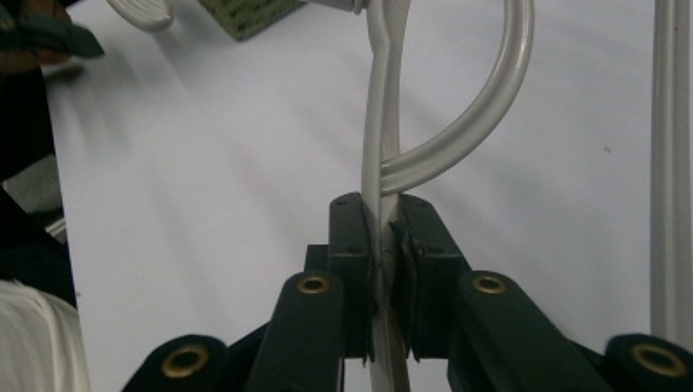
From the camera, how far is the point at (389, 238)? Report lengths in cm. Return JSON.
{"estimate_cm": 9.5}
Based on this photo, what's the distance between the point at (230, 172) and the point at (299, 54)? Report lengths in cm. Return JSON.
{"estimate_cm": 11.1}
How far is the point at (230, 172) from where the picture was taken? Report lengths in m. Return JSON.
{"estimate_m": 0.240}
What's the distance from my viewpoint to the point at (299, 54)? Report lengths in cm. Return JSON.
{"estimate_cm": 28.7}
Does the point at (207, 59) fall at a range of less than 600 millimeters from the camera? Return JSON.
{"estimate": true}
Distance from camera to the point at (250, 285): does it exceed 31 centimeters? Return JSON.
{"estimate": false}
